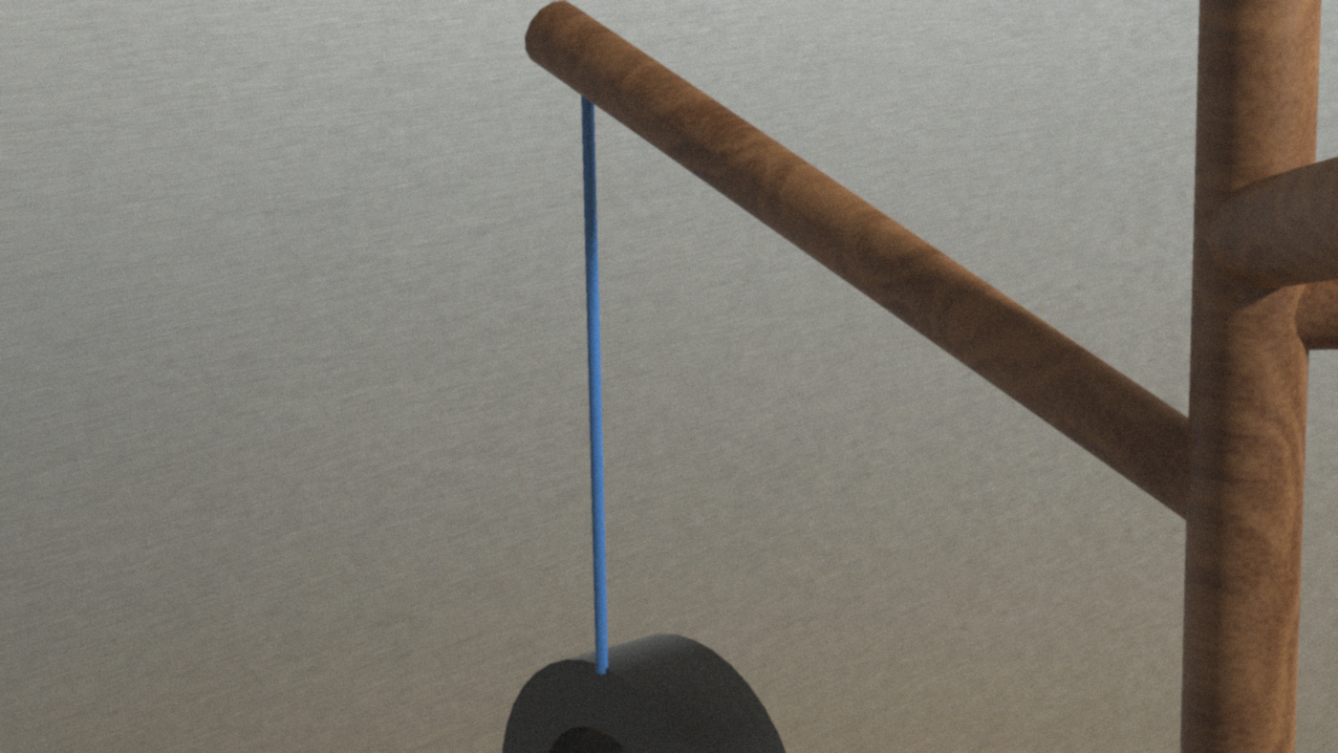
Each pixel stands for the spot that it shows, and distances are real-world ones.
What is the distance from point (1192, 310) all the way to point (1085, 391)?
0.070 ft

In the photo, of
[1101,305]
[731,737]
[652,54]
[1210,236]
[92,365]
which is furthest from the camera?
[1101,305]

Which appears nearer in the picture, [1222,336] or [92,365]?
[1222,336]

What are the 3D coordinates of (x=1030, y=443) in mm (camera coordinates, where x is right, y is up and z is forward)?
(143, -27, 1060)

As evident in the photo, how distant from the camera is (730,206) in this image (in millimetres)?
892

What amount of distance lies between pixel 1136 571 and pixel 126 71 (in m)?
0.59

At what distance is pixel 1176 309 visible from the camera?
113.7 centimetres

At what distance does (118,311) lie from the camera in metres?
0.70

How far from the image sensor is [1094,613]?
1117mm

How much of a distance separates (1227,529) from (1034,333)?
0.127ft

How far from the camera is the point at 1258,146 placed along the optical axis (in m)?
0.30

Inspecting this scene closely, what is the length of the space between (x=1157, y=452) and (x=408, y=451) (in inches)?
19.10

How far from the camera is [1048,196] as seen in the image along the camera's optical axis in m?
1.05

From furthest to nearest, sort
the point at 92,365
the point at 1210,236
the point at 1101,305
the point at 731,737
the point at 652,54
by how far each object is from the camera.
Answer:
the point at 1101,305, the point at 652,54, the point at 92,365, the point at 731,737, the point at 1210,236

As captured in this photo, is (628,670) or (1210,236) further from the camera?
(628,670)

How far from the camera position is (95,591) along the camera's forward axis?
2.312ft

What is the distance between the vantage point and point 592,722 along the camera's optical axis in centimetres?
42.7

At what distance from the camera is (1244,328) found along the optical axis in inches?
12.17

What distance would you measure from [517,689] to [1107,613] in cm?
36.7

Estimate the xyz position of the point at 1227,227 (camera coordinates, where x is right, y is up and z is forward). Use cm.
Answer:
(6.3, 1.7, 30.2)

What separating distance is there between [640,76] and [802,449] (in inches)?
22.09

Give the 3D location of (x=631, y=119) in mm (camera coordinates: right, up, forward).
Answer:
(-5, 37, 388)

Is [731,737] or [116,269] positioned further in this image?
[116,269]
